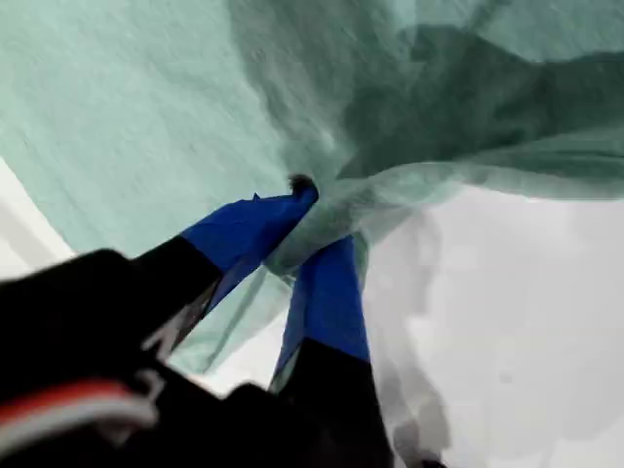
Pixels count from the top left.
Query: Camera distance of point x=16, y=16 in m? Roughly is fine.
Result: 0.24 m
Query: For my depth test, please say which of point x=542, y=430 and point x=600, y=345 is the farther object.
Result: point x=542, y=430
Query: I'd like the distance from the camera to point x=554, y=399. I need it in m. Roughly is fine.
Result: 0.23 m
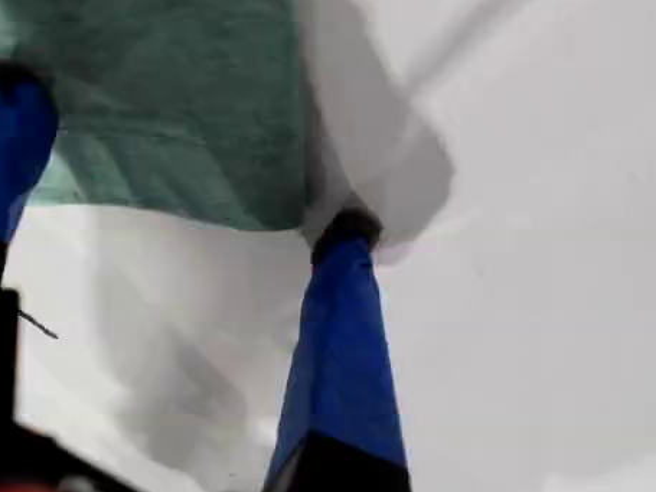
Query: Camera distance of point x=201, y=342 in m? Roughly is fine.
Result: 0.23 m
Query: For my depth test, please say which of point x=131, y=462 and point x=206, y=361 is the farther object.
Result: point x=131, y=462
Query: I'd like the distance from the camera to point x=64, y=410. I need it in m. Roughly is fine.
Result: 0.28 m
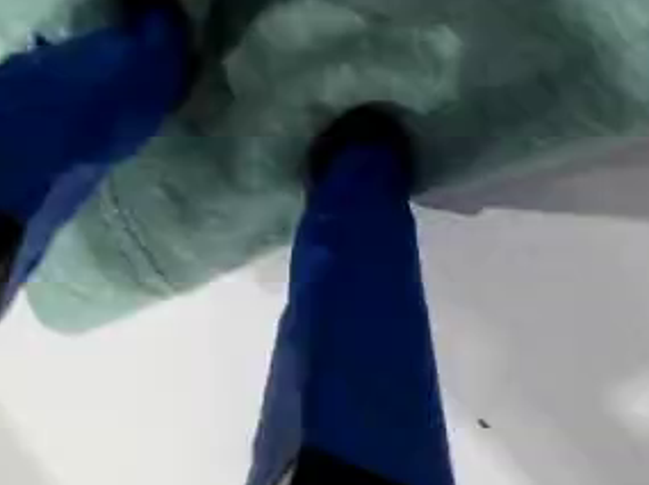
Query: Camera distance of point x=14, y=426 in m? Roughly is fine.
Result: 0.23 m
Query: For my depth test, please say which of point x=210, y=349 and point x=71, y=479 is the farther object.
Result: point x=71, y=479
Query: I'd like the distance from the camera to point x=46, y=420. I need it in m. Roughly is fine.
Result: 0.22 m
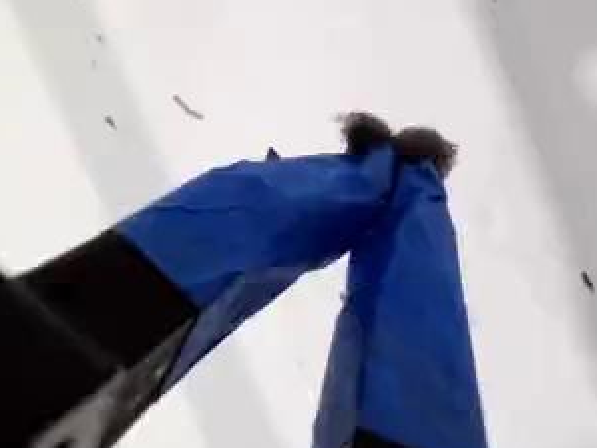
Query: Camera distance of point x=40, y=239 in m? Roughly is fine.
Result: 0.35 m
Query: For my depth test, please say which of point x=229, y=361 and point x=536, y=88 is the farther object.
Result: point x=229, y=361
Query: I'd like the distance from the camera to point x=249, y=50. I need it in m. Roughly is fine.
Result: 0.27 m
